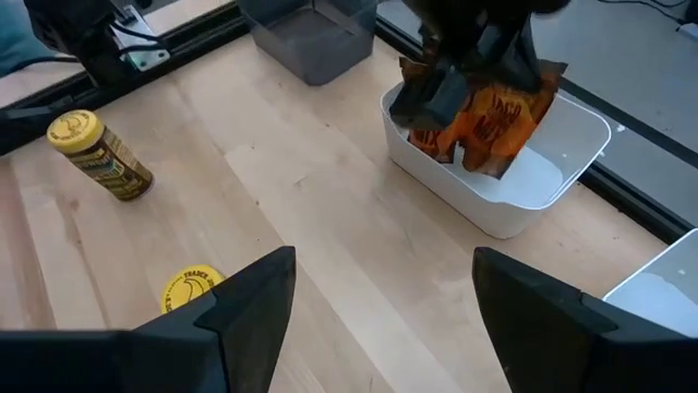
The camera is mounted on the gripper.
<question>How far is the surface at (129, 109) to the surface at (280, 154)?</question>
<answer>26.1 centimetres</answer>
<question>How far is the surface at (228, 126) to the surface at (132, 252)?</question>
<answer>19.9 centimetres</answer>
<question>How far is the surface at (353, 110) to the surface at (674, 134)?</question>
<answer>159.1 centimetres</answer>
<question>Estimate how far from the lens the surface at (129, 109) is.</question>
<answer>51.8 centimetres</answer>
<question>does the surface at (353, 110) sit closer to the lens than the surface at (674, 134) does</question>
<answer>Yes</answer>
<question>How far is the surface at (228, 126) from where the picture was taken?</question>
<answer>48.2 centimetres</answer>
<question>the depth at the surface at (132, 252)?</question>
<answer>39.2 centimetres</answer>
